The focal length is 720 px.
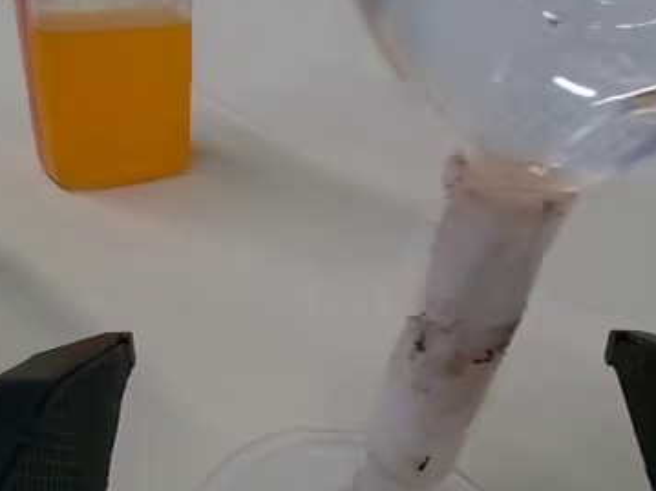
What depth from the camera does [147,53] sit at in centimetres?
25.8

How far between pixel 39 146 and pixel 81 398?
215mm

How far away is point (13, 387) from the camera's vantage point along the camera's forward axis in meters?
0.07

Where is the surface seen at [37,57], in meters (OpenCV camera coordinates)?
(-0.099, -0.064, 0.244)

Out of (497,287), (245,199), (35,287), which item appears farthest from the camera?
(245,199)

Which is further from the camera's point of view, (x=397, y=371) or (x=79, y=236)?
(x=79, y=236)

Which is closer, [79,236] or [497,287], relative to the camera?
[497,287]

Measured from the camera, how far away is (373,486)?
0.13m

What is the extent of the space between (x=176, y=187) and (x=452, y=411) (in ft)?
0.67

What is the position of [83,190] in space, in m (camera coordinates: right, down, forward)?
(-0.093, -0.021, 0.273)

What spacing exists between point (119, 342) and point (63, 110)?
0.18 metres

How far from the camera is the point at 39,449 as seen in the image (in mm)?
66

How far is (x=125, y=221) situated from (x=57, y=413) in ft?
0.63

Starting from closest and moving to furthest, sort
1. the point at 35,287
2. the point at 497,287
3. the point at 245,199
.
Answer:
the point at 497,287, the point at 35,287, the point at 245,199

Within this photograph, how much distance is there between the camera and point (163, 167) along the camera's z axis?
0.28 meters

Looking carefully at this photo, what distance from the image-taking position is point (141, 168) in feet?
0.90

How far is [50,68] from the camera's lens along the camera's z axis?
24.4 cm

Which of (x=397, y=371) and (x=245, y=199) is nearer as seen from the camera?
(x=397, y=371)

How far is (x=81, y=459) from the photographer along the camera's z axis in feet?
0.25

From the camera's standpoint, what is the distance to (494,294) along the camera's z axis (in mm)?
88

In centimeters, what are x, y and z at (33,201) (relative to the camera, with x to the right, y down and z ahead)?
(-10.8, -1.6, 26.3)

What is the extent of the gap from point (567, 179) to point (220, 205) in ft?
0.69
